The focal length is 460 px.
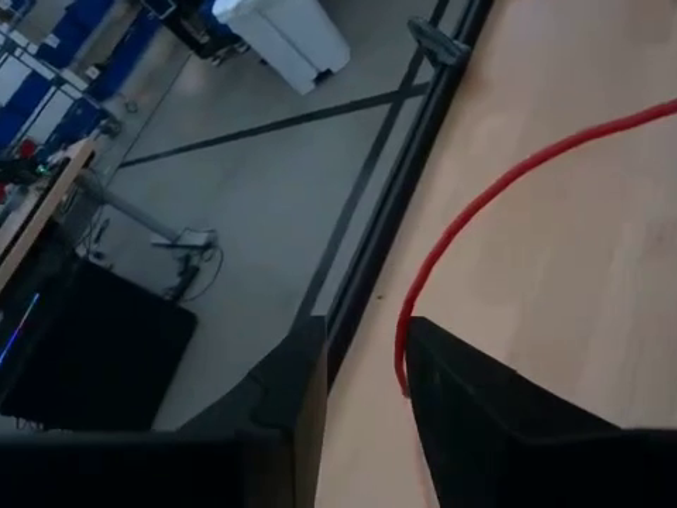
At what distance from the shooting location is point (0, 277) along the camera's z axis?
170.7 cm

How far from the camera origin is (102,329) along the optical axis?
1.736 metres

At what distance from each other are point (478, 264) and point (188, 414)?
66.51 inches

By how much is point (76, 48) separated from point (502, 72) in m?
5.515

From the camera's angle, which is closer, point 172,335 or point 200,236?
point 172,335

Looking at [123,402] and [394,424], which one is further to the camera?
[123,402]

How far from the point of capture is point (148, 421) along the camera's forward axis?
185.2 centimetres

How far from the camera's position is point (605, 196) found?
0.297 meters

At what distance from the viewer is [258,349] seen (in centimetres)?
167.6

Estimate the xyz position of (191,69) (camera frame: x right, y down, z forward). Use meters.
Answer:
(-1.449, -1.808, 4.452)

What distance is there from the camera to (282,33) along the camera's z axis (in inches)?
88.55

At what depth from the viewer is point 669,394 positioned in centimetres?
22.4

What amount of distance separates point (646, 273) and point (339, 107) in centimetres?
208.9

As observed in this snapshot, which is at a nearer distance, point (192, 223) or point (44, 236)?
point (44, 236)

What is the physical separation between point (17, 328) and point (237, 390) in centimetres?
221.0

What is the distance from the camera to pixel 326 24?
228.8 cm

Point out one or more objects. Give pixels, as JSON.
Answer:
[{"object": "wire", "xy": [495, 184]}]

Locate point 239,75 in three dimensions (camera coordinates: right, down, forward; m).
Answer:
(-0.747, -1.338, 3.411)
